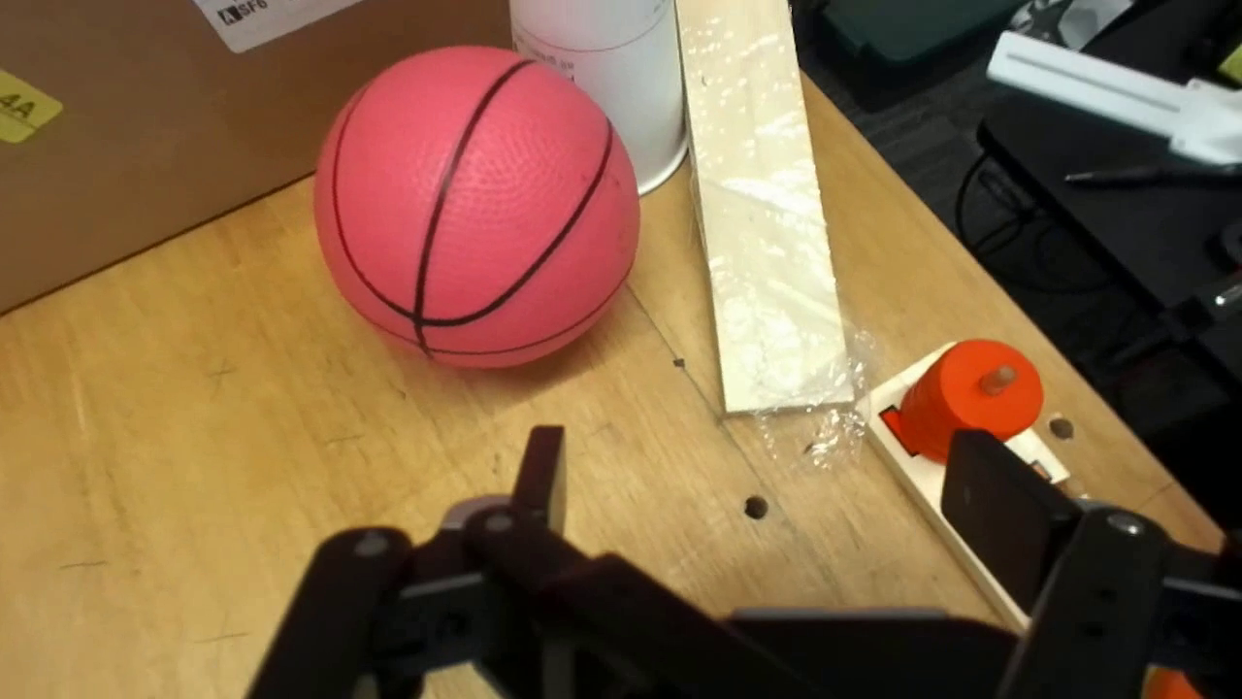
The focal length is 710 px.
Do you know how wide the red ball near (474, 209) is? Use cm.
11.1 cm
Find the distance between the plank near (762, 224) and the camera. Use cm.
31.3 cm
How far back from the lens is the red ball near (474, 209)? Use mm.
219 mm
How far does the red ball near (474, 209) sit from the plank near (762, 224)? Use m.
0.142 m
